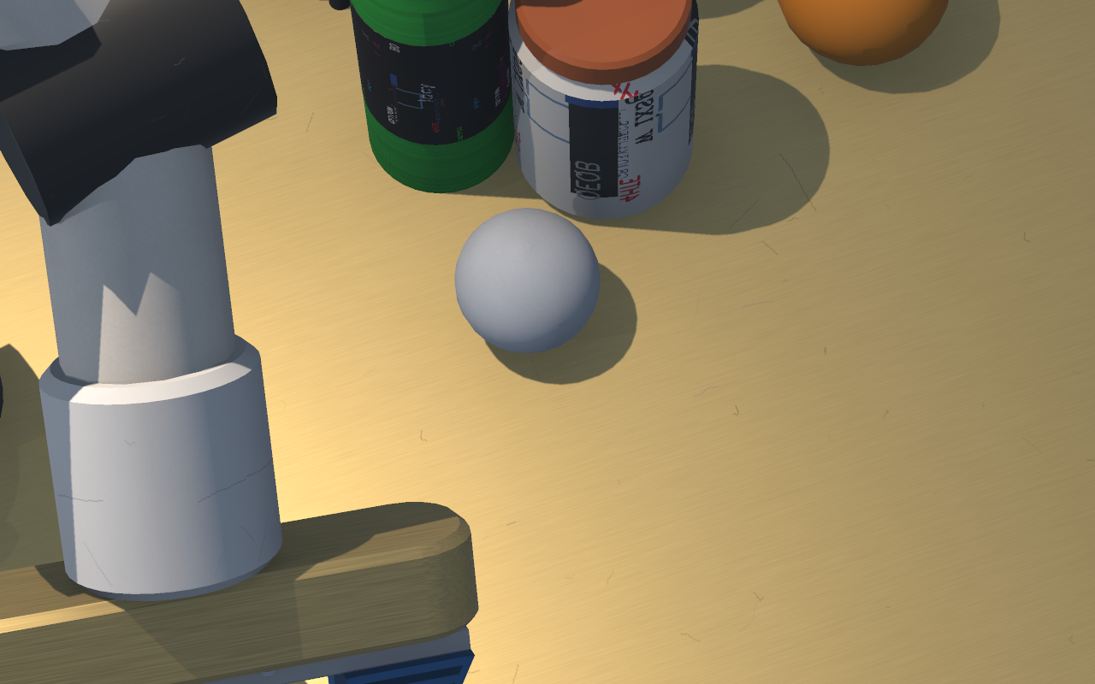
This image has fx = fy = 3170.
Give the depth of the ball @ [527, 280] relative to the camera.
4.0 ft
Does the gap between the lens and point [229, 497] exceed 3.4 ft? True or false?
False
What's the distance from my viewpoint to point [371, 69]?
4.0 ft
